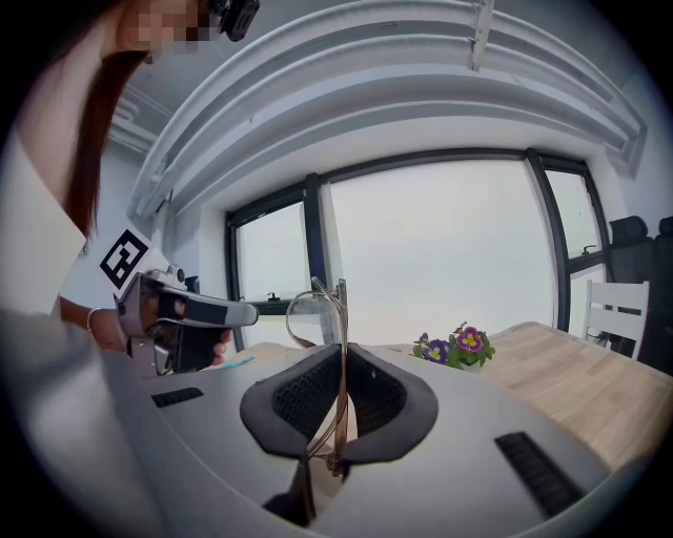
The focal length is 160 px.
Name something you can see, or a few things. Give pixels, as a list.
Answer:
- glasses (317, 316)

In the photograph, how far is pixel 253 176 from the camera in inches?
35.18

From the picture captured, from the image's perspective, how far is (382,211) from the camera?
0.97 m

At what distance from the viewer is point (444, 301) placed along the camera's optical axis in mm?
847

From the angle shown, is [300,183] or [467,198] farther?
[300,183]

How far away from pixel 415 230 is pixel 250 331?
1.50m

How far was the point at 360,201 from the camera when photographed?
1.01m

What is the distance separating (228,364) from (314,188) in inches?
42.97

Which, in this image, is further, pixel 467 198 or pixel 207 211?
pixel 207 211

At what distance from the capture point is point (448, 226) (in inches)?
33.38

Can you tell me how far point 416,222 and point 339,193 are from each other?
0.56 meters

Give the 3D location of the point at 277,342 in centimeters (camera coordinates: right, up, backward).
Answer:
(-51.7, -58.7, -113.4)

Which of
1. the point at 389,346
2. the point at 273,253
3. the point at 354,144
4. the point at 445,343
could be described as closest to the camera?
the point at 445,343

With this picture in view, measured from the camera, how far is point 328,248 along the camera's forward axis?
1.03 meters

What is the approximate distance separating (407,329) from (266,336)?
107.0 centimetres

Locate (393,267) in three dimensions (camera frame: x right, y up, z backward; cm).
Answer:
(31.3, 0.2, -94.2)

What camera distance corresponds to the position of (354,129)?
67.1 cm

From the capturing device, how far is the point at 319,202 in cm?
99.5
